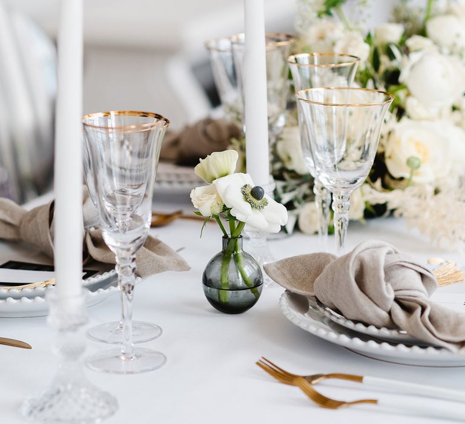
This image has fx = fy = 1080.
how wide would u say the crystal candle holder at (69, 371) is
Approximately 6.3 centimeters.
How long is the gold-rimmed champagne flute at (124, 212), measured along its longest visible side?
Approximately 20.2 centimeters.
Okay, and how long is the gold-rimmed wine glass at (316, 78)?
Approximately 20.3 centimeters.
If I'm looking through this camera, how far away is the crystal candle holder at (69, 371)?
Approximately 76.5 centimeters.
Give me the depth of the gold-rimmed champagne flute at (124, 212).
Approximately 83.9 centimeters.
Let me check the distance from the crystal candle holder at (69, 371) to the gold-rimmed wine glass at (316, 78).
Approximately 48.8 centimeters.
